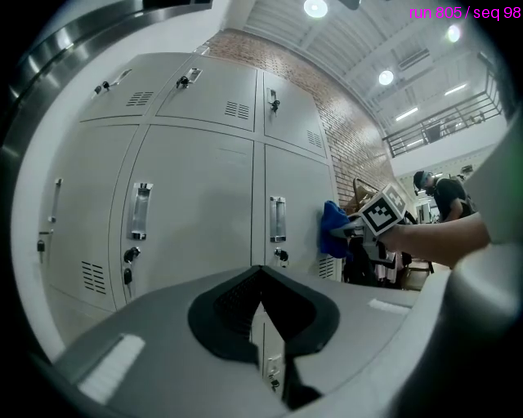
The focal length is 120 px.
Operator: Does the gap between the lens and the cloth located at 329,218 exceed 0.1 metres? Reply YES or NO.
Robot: YES.
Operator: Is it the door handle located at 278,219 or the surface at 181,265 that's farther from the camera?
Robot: The door handle located at 278,219.
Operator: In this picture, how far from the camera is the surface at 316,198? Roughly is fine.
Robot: 0.35 metres.
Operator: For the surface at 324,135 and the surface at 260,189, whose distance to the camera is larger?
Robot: The surface at 324,135.
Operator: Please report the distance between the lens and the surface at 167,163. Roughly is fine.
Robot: 0.21 metres.
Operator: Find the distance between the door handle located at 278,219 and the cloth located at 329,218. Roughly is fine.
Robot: 0.15 metres.
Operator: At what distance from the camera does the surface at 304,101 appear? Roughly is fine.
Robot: 0.46 metres.
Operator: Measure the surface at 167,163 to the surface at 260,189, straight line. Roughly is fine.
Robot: 0.21 metres.
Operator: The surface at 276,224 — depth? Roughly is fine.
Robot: 0.28 metres.
